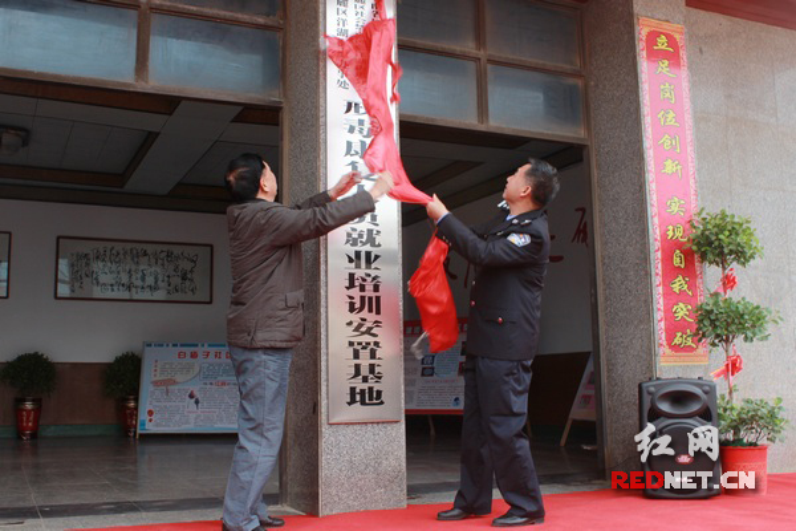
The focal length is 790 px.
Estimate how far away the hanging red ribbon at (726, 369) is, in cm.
444.5
